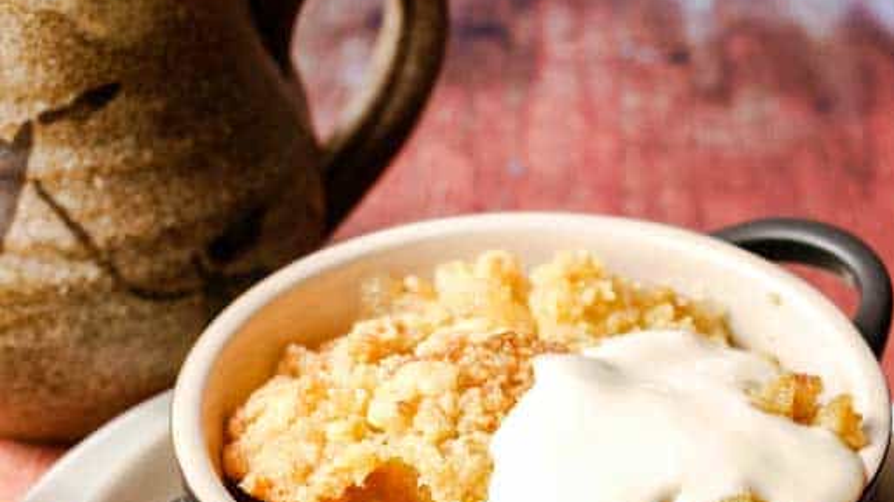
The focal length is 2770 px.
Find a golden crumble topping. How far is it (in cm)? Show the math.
Pixel: (442, 412)
Endpoints: (223, 454), (844, 396)
Apparent span = sqrt((844 - 223)**2 + (454 - 396)**2) = 624 px
Real span ~ 10.1 cm
Distance from the camera = focal length * real span / apparent span = 2770 * 10.1 / 624 = 44.8 cm
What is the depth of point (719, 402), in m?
0.441
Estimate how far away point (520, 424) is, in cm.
43.7
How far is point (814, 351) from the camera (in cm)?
47.6
